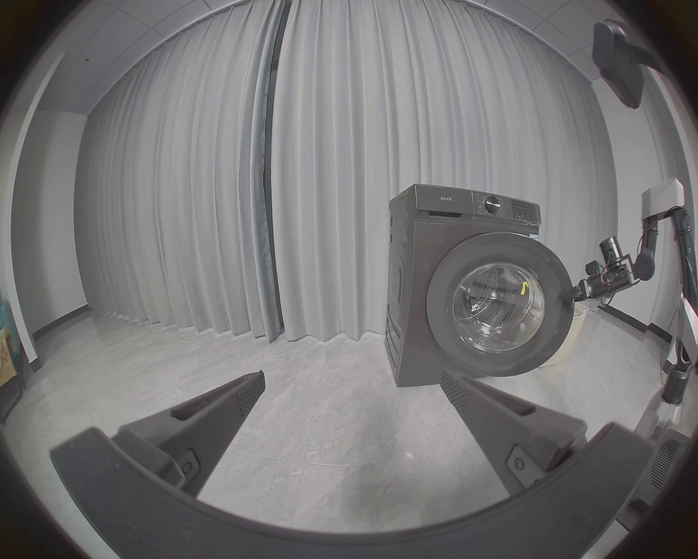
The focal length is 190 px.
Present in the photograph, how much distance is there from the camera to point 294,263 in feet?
3.497

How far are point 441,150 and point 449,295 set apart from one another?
2.966 feet

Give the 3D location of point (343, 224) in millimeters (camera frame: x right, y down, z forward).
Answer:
(-26, -295, 1003)

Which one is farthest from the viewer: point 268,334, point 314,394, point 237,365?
point 268,334

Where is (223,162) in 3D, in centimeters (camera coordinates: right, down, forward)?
(-73.1, -68.9, 87.6)

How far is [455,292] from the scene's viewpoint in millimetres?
599

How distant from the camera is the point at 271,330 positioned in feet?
3.650

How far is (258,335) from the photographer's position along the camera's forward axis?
1.152 m

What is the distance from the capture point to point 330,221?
101.7 centimetres

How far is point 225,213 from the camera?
0.968 meters

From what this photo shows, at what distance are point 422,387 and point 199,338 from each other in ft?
4.814

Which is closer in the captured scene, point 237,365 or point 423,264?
point 423,264

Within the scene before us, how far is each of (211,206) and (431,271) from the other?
1.246 metres

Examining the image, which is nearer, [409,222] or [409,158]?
[409,222]

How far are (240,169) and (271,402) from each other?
1183mm

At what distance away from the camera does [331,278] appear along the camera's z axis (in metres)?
1.101

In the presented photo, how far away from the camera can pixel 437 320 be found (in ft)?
2.054

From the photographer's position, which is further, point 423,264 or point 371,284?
point 371,284

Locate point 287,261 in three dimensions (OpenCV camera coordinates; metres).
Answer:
(-0.339, -0.099, 1.027)

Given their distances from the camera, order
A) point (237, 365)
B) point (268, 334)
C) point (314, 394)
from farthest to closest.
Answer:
point (268, 334) > point (237, 365) > point (314, 394)

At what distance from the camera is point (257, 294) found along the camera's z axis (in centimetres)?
108.2

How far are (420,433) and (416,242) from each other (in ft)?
2.254

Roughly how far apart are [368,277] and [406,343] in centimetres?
52.6
